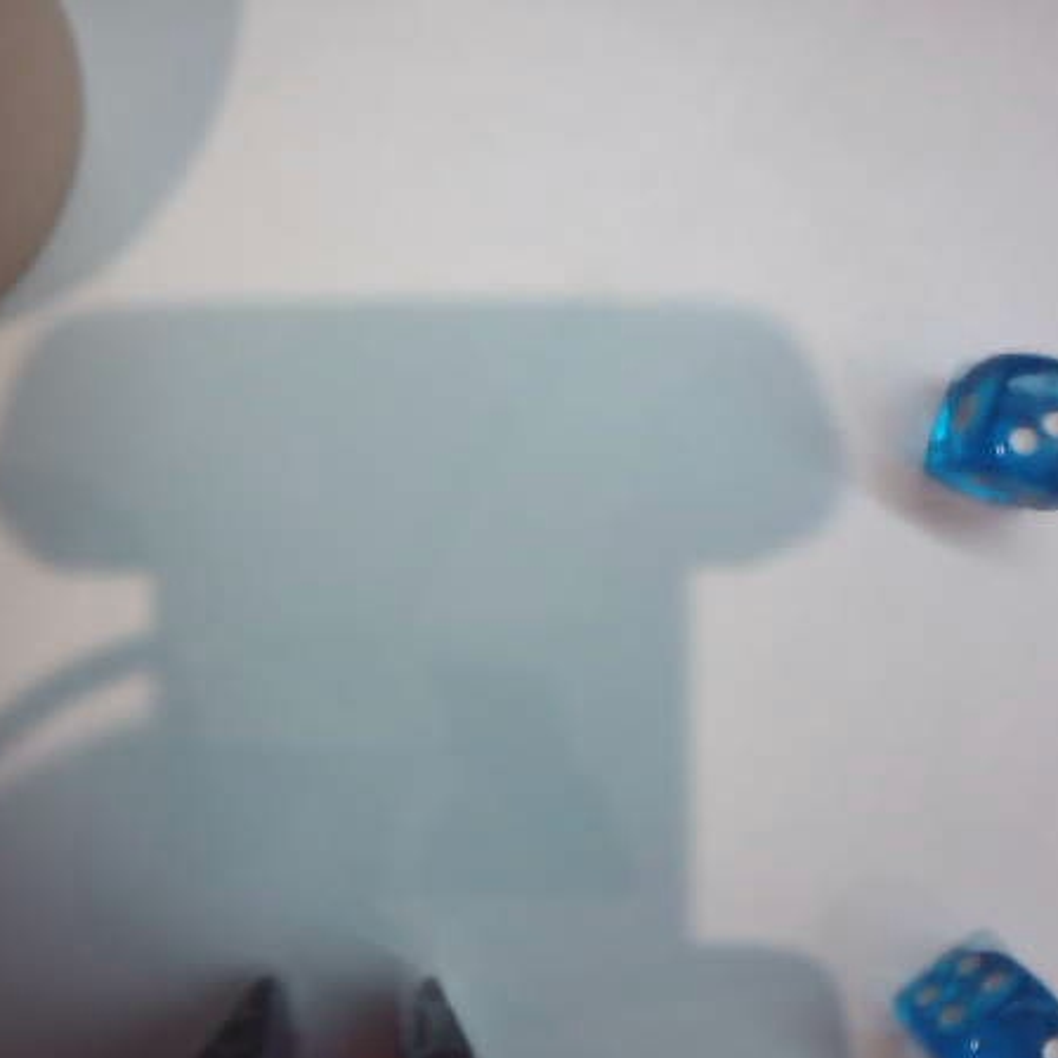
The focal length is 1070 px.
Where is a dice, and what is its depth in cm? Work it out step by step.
Location: (1028, 423)
Opposite edges: (1006, 503), (1043, 357)
Apparent size = √((1043 - 1006)² + (503 - 357)²) = 151 px
True size ≈ 1.4 cm
Depth = focal length × true size / apparent size = 1070 × 1.4 / 151 = 9.9 cm
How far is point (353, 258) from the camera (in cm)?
11.0
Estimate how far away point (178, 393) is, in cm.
10.9
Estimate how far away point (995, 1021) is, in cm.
9.8
